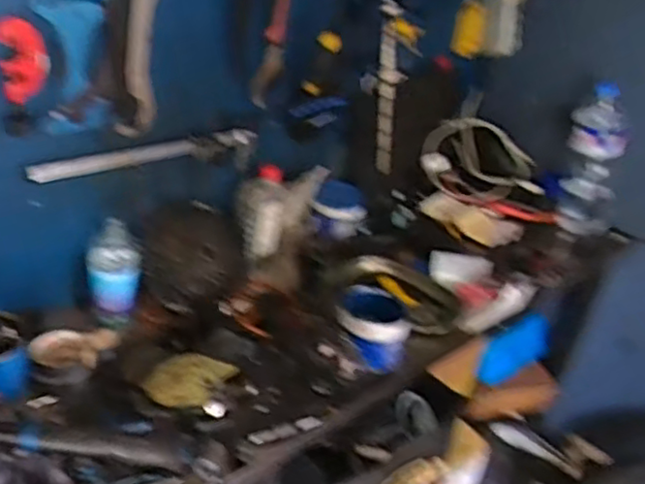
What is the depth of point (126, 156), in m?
1.041
